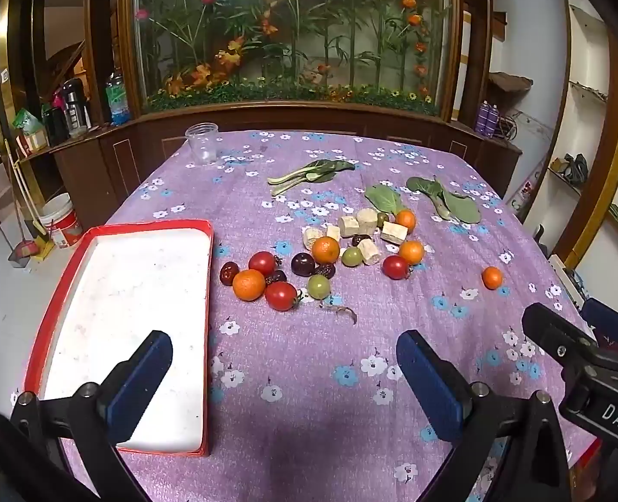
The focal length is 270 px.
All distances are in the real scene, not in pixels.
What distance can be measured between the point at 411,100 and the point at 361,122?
35.8 centimetres

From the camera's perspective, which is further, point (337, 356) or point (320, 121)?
point (320, 121)

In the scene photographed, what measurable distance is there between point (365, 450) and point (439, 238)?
1.123 ft

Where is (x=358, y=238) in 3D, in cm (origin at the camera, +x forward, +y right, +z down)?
(36.2, 6.8, -1.7)

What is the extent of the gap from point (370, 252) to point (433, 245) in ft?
0.43

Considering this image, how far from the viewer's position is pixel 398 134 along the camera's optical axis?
1376 mm

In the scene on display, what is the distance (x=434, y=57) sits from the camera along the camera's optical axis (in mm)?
1132

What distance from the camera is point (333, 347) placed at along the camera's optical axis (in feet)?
0.84

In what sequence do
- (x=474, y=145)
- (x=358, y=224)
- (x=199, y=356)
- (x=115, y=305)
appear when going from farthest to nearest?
(x=474, y=145) > (x=358, y=224) > (x=115, y=305) > (x=199, y=356)

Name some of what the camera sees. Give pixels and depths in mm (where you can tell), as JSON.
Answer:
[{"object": "clear plastic cup", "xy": [203, 143]}, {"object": "red-rimmed white tray", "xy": [202, 318]}, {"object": "purple flowered cloth", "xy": [297, 404], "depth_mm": 207}]

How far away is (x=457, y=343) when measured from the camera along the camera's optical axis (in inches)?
10.23

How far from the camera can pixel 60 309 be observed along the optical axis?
8.28 inches

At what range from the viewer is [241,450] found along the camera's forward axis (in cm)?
16.9

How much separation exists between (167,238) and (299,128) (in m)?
1.17

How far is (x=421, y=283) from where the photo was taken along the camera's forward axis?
0.33 m

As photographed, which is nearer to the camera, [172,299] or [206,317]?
[206,317]

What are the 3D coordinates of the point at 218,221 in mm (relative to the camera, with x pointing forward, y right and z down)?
(398, -141, -46)

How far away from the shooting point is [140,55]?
93.9 cm
